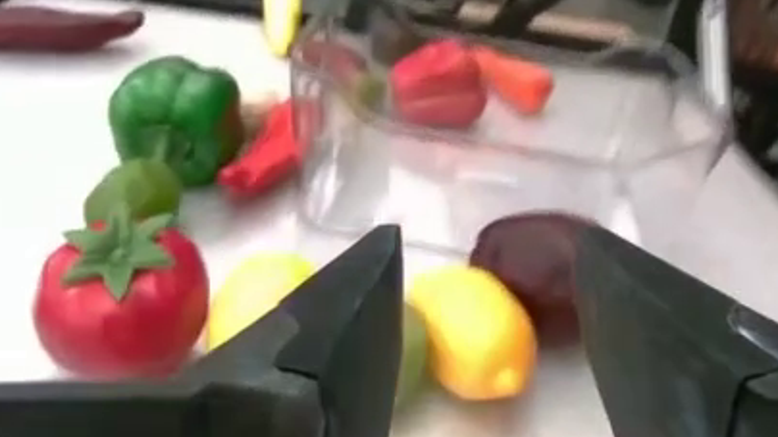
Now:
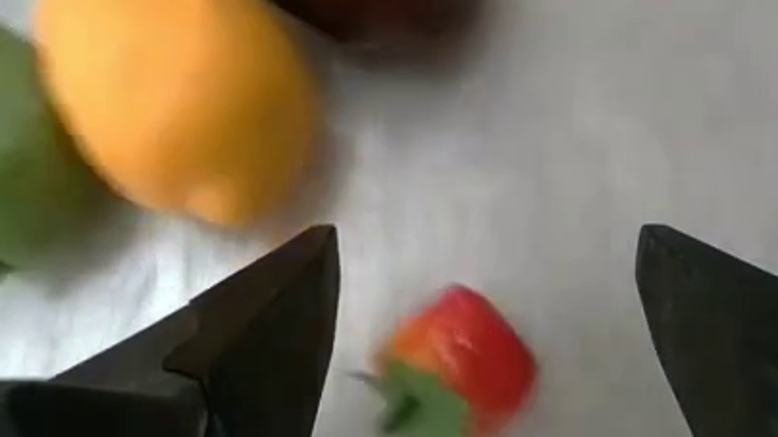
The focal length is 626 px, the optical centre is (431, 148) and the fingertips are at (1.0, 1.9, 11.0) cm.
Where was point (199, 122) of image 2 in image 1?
[504, 342]
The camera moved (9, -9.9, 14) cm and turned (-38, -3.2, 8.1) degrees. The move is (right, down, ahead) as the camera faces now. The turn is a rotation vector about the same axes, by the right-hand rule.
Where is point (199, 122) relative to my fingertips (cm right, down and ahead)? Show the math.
Match in image 1: (504, 342)
Lens distortion: small
With the camera's turn undone = (504, 342) rotated by (38, 3.2, -8.1) degrees = (540, -104)
Shift in x = 540 - 199 = 341 px
Pixels from centre = 540 - 431 = 109 px
Depth = (focal length · move right - pixels from centre · move ahead) / shift = (626 · 9 - 109 · 14) / 341 = (5634 - 1526) / 341 = 4108 / 341 = 12.0 cm
Right of the camera = (x - centre x) · depth / focal length = (199 - 431) · 12.0 / 626 = -4.4 cm
Down from the camera = (y - centre y) · depth / focal length = (122 - 148) · 12.0 / 626 = -0.5 cm
From the fingertips = (right, down, depth) - fingertips = (-4.4, -0.5, 12.0) - (1.0, 1.9, 11.0) = (-5.4, -2.4, 1.0) cm
Would the fingertips close on that exact spot? no
